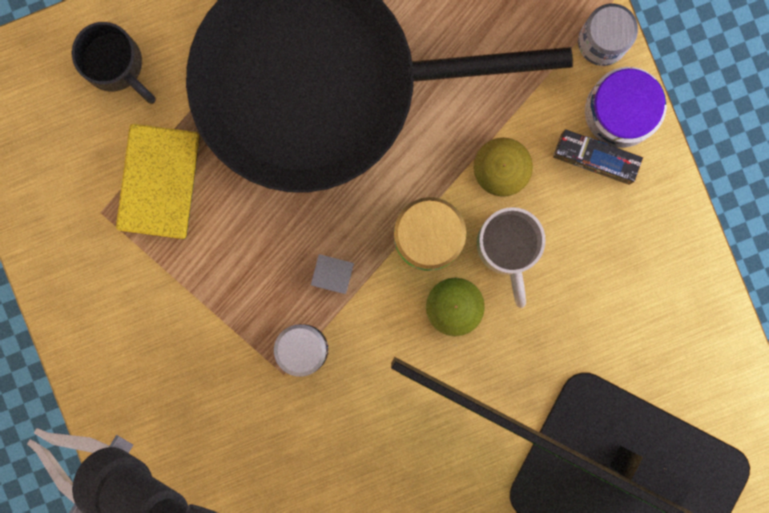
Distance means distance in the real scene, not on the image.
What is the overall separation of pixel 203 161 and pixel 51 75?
0.613 ft

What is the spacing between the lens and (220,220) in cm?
303.2

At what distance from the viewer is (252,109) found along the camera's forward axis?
3031 mm

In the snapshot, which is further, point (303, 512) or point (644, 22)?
point (644, 22)

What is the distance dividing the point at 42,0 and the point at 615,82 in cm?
108.2

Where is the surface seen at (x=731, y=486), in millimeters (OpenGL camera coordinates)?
(368, -244, -3017)

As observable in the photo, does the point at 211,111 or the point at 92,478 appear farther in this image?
the point at 211,111

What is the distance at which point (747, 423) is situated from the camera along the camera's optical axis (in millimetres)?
3029

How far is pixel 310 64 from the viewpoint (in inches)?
119.37

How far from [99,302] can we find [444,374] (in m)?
0.38

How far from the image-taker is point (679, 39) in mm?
3744

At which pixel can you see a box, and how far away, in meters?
(597, 157), 2.965 meters

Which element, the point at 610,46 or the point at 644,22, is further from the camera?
the point at 644,22

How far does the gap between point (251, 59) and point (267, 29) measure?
37 millimetres

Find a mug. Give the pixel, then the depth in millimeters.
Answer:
(109, 58), 3035 millimeters

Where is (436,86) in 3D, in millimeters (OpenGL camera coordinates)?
(56, 181, -3035)

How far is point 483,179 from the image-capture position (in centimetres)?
298.6

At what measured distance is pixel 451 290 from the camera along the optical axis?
9.775 feet

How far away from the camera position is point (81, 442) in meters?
2.68
